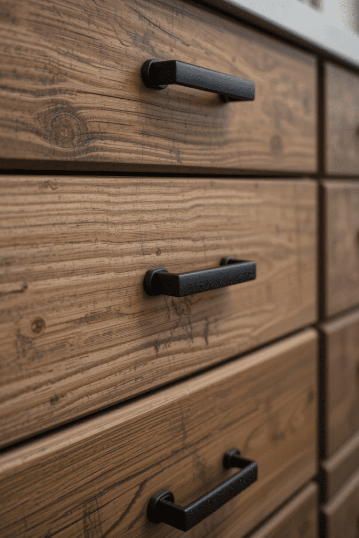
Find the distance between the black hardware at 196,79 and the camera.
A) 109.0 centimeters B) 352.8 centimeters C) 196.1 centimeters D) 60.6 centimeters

D

